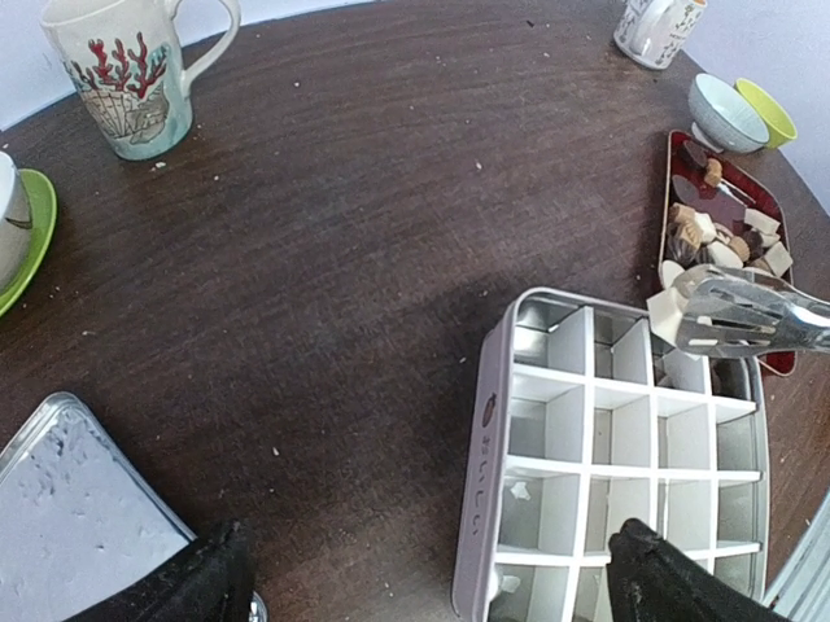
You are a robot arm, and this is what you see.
Do you know how far the fingertips are from the red tray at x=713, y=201 (m)? 0.438 meters.
Do you know how far the fingertips are from the white divided box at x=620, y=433 (m)? 0.186 meters.
